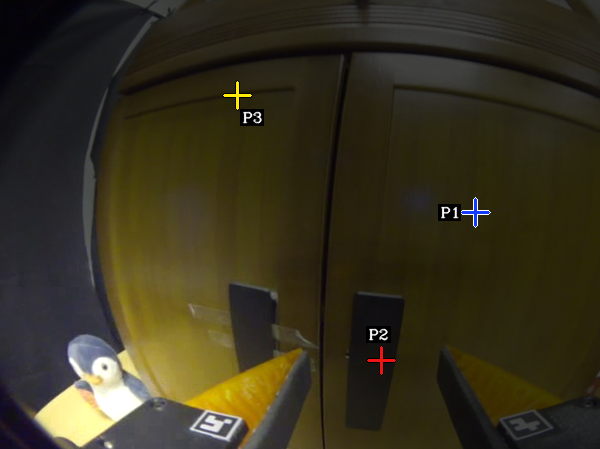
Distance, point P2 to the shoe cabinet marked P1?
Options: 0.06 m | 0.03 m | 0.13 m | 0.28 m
0.13 m
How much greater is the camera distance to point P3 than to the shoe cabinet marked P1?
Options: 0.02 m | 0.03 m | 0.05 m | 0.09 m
0.05 m
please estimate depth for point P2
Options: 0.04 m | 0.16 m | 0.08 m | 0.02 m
0.16 m
